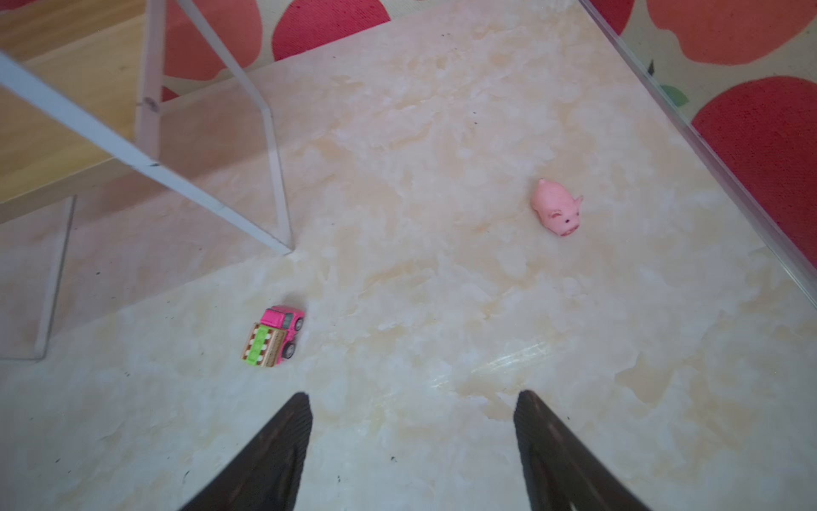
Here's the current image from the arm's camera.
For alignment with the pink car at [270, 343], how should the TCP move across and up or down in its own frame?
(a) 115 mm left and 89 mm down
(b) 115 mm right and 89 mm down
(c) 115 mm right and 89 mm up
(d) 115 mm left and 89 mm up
(a) 115 mm left and 89 mm down
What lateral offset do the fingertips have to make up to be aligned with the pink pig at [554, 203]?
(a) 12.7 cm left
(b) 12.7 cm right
(b) 12.7 cm right
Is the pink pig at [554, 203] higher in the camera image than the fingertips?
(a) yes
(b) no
(a) yes
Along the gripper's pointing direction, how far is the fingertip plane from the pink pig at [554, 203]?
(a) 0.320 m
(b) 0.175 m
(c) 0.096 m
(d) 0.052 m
(b) 0.175 m
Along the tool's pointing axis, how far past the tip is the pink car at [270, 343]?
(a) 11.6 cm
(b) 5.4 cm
(a) 11.6 cm
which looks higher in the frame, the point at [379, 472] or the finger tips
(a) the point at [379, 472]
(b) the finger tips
(b) the finger tips
